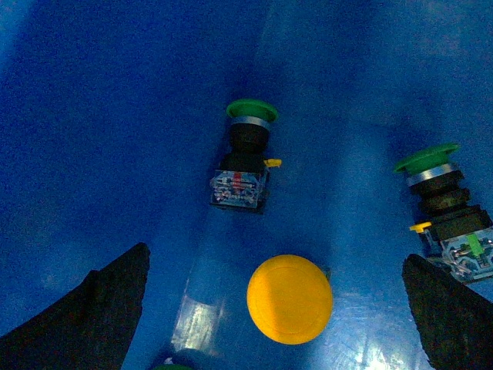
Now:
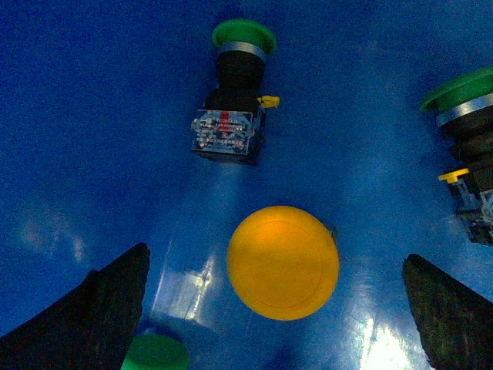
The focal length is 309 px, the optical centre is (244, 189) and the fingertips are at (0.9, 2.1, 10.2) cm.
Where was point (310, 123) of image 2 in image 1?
[306, 181]
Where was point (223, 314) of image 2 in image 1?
[234, 345]
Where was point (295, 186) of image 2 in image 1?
[295, 234]
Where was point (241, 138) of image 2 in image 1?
[251, 194]
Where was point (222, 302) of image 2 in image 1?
[232, 334]
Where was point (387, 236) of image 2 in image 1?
[371, 275]
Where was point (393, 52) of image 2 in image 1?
[371, 122]
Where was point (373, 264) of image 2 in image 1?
[361, 299]
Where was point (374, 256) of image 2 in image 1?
[362, 292]
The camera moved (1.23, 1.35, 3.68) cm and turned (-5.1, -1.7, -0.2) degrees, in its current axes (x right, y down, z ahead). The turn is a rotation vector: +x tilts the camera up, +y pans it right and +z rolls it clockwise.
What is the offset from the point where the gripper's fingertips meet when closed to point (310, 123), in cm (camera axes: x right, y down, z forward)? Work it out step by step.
Match in image 1: (306, 181)
Lens distortion: small
With the camera's turn undone = (306, 181) rotated by (5.1, 1.7, 0.2) degrees = (316, 153)
Disparity in y = 153 - 123 = 30 px
Pixels from centre = 153 - 189 = -36 px
Depth = (focal length * move down - pixels from centre * move ahead) / disparity = (309 * 1.35 - (-36) * 3.68) / 30 = (417.15 - (-132.48)) / 30 = 549.63 / 30 = 18.3 cm
Right of the camera = (x - centre x) * depth / focal length = (310 - 244) * 18.3 / 309 = 3.9 cm
Down from the camera = (y - centre y) * depth / focal length = (123 - 189) * 18.3 / 309 = -3.9 cm
From the fingertips = (right, down, depth) - fingertips = (3.9, -3.9, 18.3) - (0.9, 2.1, 10.2) = (3.0, -6.0, 8.1) cm
Would closing now pinch that exact spot? no
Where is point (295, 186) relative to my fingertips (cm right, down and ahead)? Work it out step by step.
Match in image 1: (295, 234)
Lens distortion: small
With the camera's turn undone = (295, 234) rotated by (5.1, 1.7, 0.2) degrees = (304, 207)
Disparity in y = 207 - 186 = 21 px
Pixels from centre = 207 - 189 = 18 px
Depth = (focal length * move down - pixels from centre * move ahead) / disparity = (309 * 1.35 - 18 * 3.68) / 21 = (417.15 - 66.24) / 21 = 350.91 / 21 = 16.7 cm
Right of the camera = (x - centre x) * depth / focal length = (295 - 244) * 16.7 / 309 = 2.8 cm
Down from the camera = (y - centre y) * depth / focal length = (186 - 189) * 16.7 / 309 = -0.2 cm
From the fingertips = (right, down, depth) - fingertips = (2.8, -0.2, 16.7) - (0.9, 2.1, 10.2) = (1.9, -2.3, 6.5) cm
Would closing now pinch that exact spot? no
